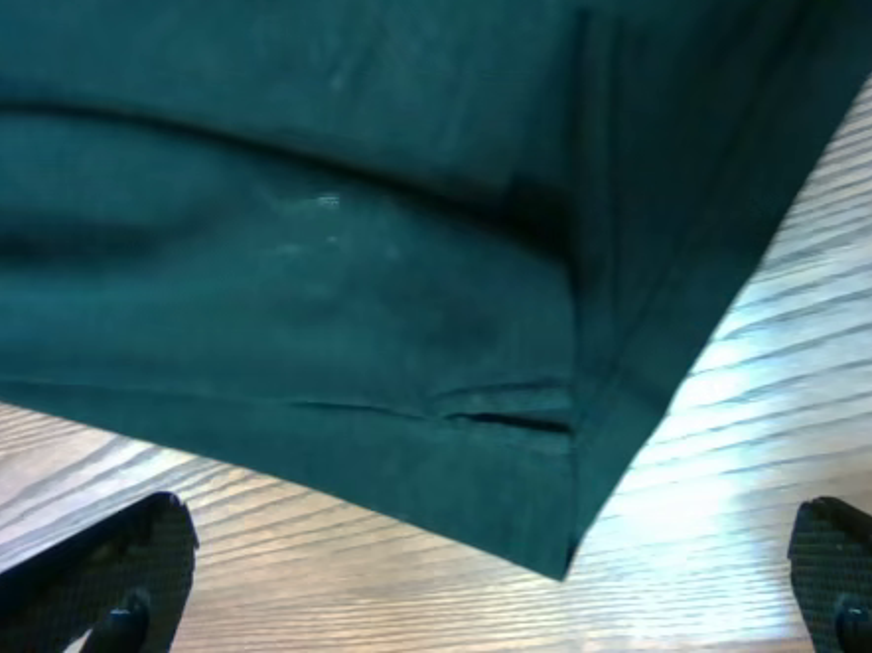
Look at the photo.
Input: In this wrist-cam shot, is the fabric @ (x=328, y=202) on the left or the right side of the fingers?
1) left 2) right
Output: 1)
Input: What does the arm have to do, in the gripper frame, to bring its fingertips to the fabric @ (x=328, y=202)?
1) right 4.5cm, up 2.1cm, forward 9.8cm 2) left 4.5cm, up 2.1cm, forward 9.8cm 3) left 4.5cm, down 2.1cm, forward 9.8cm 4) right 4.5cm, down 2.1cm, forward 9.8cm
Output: 2)
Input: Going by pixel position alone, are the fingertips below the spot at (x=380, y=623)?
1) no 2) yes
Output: 1)
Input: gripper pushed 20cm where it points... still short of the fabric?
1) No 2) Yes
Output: 1)
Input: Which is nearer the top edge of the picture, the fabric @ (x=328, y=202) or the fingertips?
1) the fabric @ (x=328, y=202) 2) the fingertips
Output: 1)
